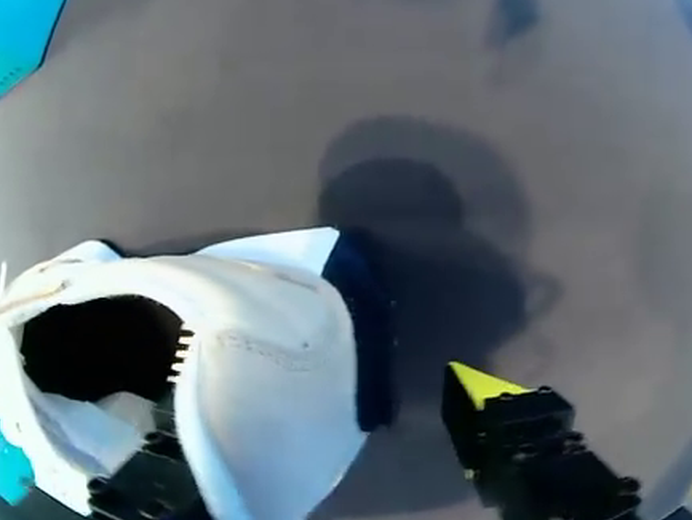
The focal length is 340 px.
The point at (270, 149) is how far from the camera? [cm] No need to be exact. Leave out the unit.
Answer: 16
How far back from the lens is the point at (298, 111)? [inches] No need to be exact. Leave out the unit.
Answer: 6
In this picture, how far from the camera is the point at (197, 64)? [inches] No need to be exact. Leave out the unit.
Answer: 6
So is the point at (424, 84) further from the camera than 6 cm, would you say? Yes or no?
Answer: Yes
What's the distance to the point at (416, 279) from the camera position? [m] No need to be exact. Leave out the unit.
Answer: 0.16
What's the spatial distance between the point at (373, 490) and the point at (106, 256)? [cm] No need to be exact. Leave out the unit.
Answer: 21
